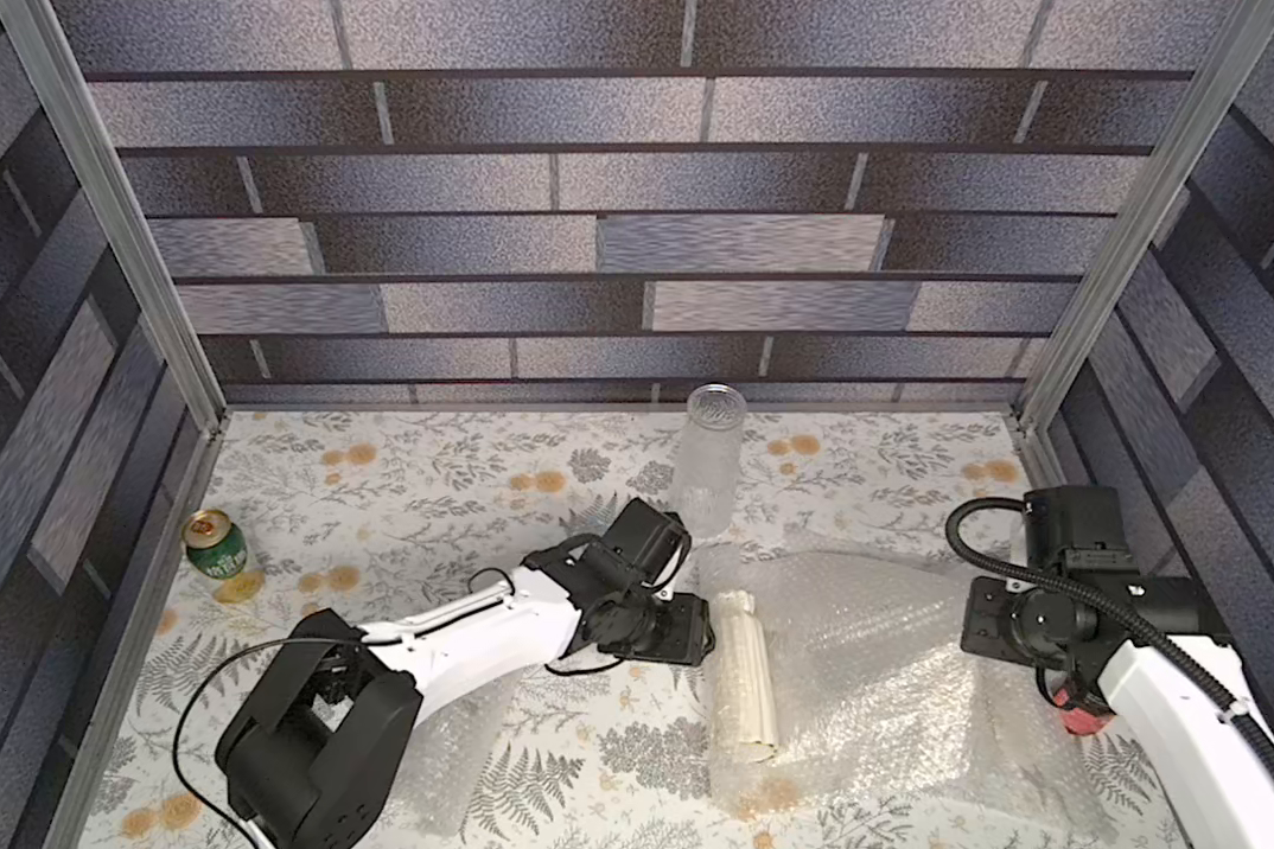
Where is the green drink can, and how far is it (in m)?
(216, 546), 0.954 m
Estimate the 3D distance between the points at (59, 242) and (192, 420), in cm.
36.1
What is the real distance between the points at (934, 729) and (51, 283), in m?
1.013
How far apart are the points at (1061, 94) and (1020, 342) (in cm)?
35.9
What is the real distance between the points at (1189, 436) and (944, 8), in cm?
54.0
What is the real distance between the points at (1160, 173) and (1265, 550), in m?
0.430
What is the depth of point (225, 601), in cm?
102.4
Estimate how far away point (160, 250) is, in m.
1.069
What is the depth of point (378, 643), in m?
0.531
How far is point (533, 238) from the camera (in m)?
1.068
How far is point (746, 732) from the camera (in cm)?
87.2
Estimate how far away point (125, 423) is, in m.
1.055
